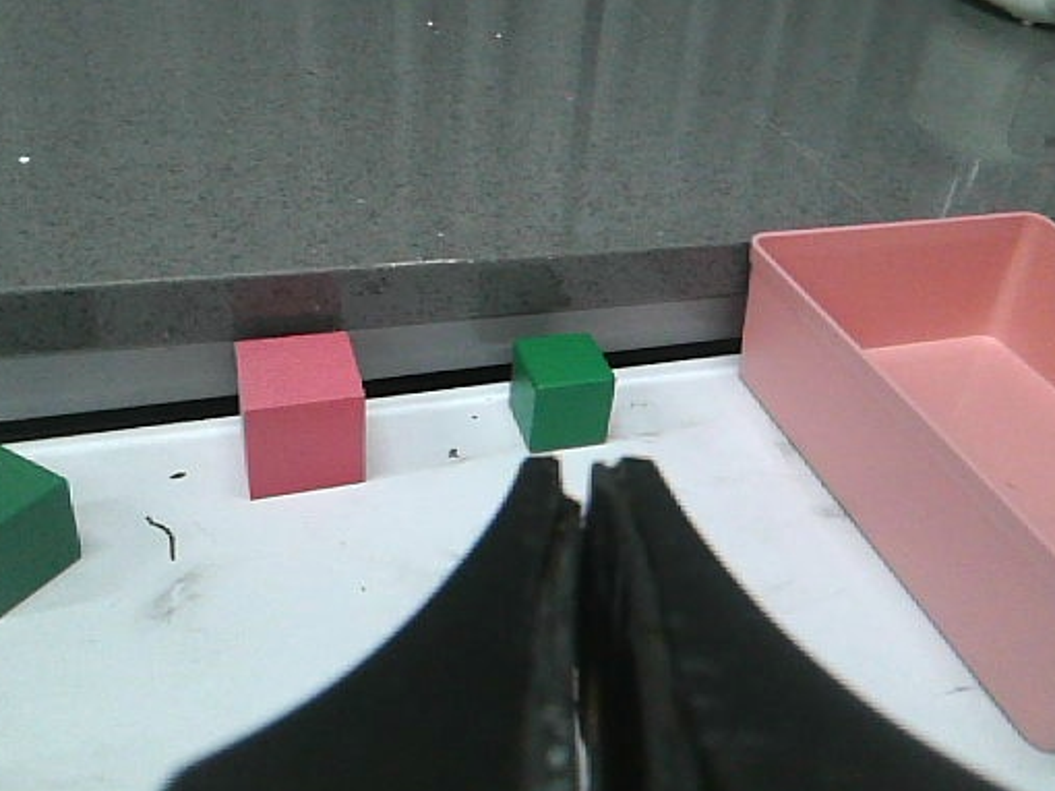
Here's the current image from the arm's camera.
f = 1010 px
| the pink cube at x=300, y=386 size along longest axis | 8.3 cm |
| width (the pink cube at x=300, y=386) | 5.8 cm |
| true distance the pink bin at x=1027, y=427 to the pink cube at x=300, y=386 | 46.1 cm |
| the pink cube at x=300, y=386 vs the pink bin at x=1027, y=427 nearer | the pink cube |
